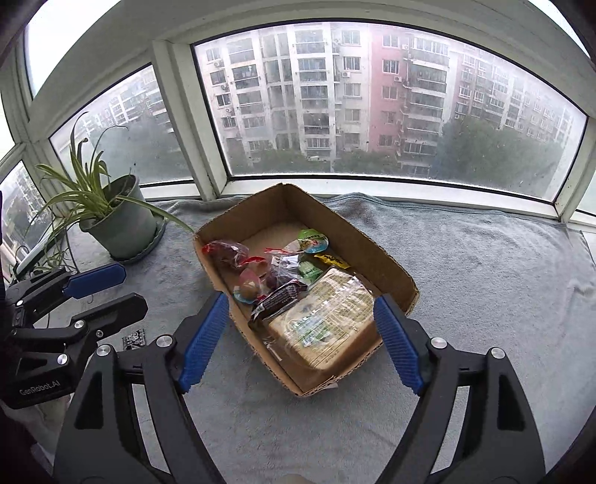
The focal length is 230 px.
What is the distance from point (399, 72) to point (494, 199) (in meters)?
0.32

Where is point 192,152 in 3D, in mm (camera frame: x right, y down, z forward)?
(-183, -143, 347)

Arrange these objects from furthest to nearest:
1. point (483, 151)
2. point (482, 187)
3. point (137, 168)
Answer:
1. point (137, 168)
2. point (482, 187)
3. point (483, 151)

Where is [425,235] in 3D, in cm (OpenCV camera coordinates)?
(20.4, -0.1, 33.1)

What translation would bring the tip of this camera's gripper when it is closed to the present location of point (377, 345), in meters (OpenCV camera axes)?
(0.068, 0.062, 0.051)

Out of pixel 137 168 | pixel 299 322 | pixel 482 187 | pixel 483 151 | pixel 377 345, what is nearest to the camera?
pixel 377 345

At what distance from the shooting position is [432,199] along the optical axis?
1.200ft

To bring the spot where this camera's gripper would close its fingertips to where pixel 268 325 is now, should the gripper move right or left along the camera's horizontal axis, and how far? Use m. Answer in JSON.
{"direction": "left", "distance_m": 0.035}

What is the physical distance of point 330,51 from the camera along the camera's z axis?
0.812 ft

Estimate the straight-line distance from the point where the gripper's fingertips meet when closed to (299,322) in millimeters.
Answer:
107

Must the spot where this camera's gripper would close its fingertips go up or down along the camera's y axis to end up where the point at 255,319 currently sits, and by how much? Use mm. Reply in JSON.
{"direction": "down", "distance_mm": 58}

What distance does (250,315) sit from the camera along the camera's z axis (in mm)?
269

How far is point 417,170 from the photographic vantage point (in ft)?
1.22

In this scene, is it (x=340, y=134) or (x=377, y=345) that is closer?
(x=377, y=345)

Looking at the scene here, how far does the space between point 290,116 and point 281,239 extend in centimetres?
20.1

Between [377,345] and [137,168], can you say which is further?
[137,168]

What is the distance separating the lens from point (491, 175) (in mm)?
333

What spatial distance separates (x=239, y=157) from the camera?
40.9cm

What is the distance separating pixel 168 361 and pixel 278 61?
36.6cm

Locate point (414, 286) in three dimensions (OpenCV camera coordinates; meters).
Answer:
(0.120, 0.053, 0.214)

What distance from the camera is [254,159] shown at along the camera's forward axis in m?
0.41

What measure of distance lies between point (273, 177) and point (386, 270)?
0.921ft

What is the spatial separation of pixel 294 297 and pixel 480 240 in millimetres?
332

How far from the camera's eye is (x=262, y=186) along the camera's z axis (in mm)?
424

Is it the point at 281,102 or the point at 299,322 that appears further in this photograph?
the point at 281,102

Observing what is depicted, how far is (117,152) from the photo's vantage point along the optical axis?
0.41 m

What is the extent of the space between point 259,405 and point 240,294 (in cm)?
14.3
